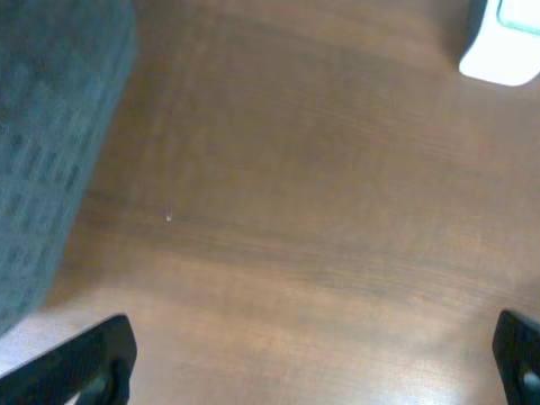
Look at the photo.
### alignment move for the dark grey basket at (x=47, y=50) in inches? Roughly is fine.
left 7, then up 2

### Along the approach direction, how far is the dark grey basket past the fingertips in inches? Roughly is fine. Number only.
7

